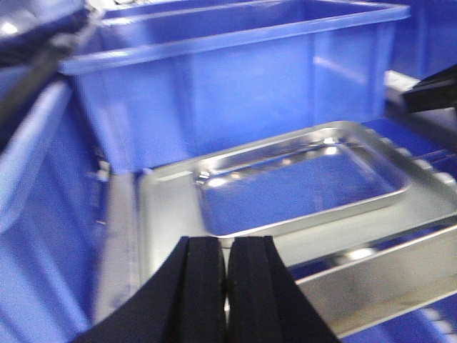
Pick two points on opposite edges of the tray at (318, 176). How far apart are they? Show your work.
True size ≈ 22.8 cm
Opposite edges: (199, 207), (386, 159)
Apparent size = √((386 − 199)² + (207 − 159)²) = 193 px
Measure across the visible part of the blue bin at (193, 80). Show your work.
True size ≈ 43.4 cm
Opposite edges: (83, 104), (392, 37)
Apparent size = √((392 − 83)² + (104 − 37)²) = 316 px
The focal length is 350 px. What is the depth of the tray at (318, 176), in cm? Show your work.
Distance from the camera = focal length × true size ÷ apparent size = 350 × 22.8 ÷ 193 = 41.3 cm
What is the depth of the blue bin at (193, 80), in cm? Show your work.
Distance from the camera = focal length × true size ÷ apparent size = 350 × 43.4 ÷ 316 = 48.1 cm
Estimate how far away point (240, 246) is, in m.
0.102
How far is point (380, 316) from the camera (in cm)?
30.3
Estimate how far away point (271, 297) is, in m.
0.081
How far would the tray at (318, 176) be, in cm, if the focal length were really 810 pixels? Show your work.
Distance from the camera = focal length × true size ÷ apparent size = 810 × 22.8 ÷ 193 = 95.7 cm
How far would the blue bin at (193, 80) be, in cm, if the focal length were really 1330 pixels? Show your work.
Distance from the camera = focal length × true size ÷ apparent size = 1330 × 43.4 ÷ 316 = 182.7 cm
